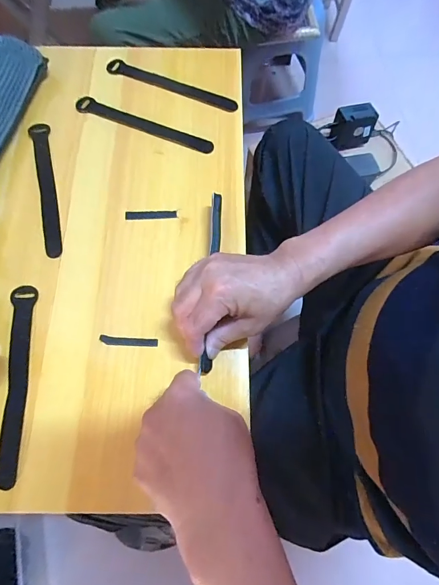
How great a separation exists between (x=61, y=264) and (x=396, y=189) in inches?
14.44

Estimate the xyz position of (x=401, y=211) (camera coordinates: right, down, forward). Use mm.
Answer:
(172, -76, 332)

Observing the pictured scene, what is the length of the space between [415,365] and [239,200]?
27.2 cm

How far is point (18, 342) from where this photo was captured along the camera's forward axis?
14.56 inches

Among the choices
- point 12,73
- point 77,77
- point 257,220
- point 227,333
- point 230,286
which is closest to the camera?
point 230,286

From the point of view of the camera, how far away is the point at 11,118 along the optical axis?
1.440 feet

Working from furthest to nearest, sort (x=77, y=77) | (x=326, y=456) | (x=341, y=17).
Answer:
(x=341, y=17), (x=77, y=77), (x=326, y=456)

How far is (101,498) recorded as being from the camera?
12.50 inches

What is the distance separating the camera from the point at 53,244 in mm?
410

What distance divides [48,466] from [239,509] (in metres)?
0.215

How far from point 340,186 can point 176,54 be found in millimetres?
321

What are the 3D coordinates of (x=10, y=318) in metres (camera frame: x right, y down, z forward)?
(-0.223, 0.028, 0.374)

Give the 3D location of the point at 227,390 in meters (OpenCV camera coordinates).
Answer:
(0.008, 0.100, 0.360)

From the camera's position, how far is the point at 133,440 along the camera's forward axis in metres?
0.337

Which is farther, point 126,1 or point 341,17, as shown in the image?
point 341,17

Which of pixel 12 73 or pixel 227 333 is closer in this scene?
pixel 227 333

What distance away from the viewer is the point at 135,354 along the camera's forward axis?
14.40 inches

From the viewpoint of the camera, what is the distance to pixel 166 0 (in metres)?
0.662

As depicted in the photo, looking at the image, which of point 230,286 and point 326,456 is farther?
point 326,456

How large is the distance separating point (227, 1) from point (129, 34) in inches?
7.97

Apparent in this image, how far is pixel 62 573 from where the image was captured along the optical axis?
2.345ft

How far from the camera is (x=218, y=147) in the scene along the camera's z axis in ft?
1.498

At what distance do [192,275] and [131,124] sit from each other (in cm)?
26.1
